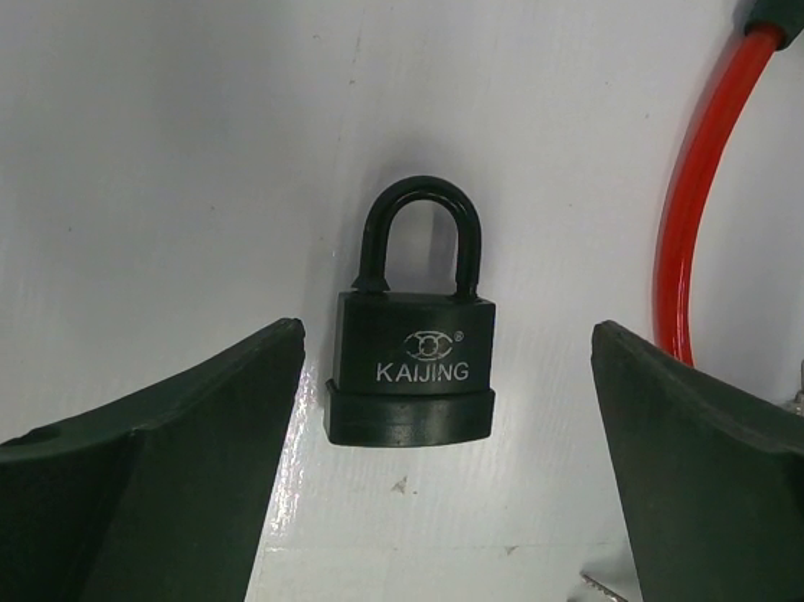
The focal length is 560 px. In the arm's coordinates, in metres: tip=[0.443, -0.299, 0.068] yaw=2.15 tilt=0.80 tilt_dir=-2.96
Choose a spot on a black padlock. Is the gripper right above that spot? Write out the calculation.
Black padlock: at (408, 385)
Spot straight below the gripper: (410, 308)
Offset right in the picture ≈ -0.002 m
Offset up in the picture ≈ -0.025 m
Picture right, in the arm's axes = (cos(yaw), sin(yaw)) = (cos(2.15), sin(2.15)) = (-0.547, 0.837)
Picture up, in the arm's axes = (-sin(yaw), cos(yaw)) = (-0.837, -0.547)
Move = offset right × picture right + offset up × picture up = -0.002 × (-0.547, 0.837) + (-0.025) × (-0.837, -0.547) = (0.022, 0.012) m
Target = tip + move = (0.443, -0.299) + (0.022, 0.012) = (0.465, -0.287) m
Distance to move = √(0.022² + 0.012²) = 0.025 m
Lined up (within 0.02 m)? 0.025 ≥ 0.02, so no
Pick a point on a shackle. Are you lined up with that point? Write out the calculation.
Shackle: at (421, 187)
Spot straight below the gripper: (410, 308)
Offset right in the picture ≈ 0.007 m
Offset up in the picture ≈ 0.038 m
Picture right, in the arm's axes = (cos(yaw), sin(yaw)) = (cos(2.15), sin(2.15)) = (-0.547, 0.837)
Picture up, in the arm's axes = (-sin(yaw), cos(yaw)) = (-0.837, -0.547)
Move = offset right × picture right + offset up × picture up = 0.007 × (-0.547, 0.837) + 0.038 × (-0.837, -0.547) = (-0.036, -0.015) m
Target = tip + move = (0.443, -0.299) + (-0.036, -0.015) = (0.407, -0.314) m
Distance to move = √((-0.036)² + (-0.015)²) = 0.039 m
Lined up (within 0.02 m)? 0.039 ≥ 0.02, so no
